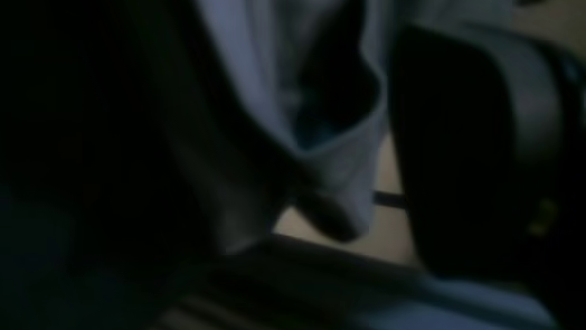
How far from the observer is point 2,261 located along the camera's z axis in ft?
0.434

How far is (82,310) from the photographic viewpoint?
149mm

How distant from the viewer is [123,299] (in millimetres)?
157

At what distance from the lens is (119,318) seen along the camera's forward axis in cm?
15.6

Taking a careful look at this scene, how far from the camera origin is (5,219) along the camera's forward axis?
0.432 feet

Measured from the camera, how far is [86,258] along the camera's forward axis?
0.148 meters
